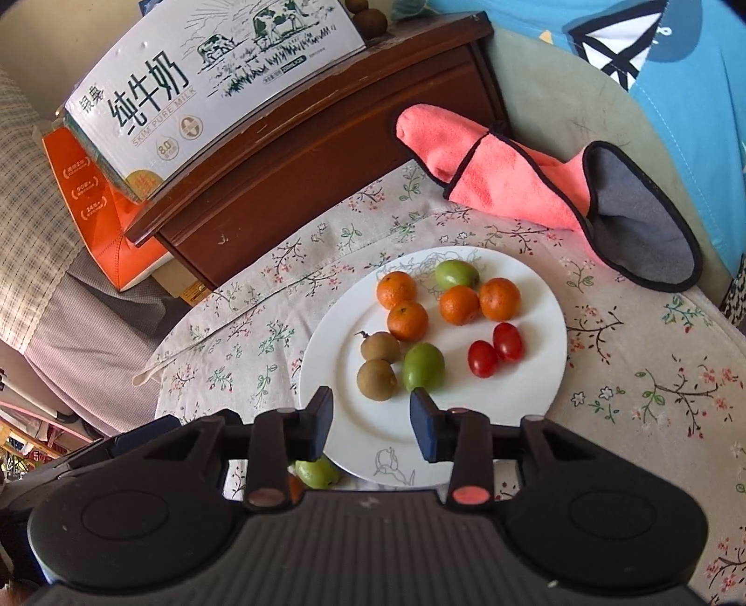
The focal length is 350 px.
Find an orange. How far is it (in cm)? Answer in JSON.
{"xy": [459, 301], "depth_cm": 23.8}
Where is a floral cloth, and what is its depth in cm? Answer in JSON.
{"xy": [651, 383], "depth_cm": 15.9}
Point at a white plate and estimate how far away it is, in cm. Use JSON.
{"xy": [371, 440], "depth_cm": 22.1}
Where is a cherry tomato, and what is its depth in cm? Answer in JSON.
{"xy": [483, 358], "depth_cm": 21.2}
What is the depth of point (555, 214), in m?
0.25
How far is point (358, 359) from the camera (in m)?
0.28
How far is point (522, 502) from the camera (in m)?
0.05
